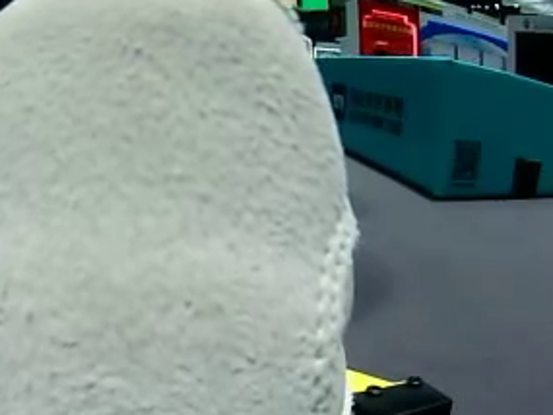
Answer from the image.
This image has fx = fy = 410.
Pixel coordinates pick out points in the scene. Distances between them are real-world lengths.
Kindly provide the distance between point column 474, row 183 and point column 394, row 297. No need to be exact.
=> 26 cm
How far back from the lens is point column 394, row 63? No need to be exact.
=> 46 cm
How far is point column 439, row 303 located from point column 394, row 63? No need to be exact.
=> 33 cm
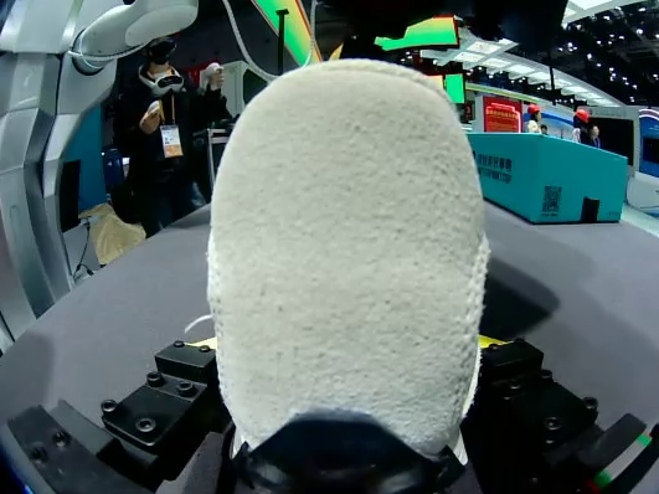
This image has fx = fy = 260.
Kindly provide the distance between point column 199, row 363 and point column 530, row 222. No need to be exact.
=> 44 cm
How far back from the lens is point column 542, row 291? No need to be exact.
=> 17 cm
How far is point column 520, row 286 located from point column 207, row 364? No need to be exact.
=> 23 cm
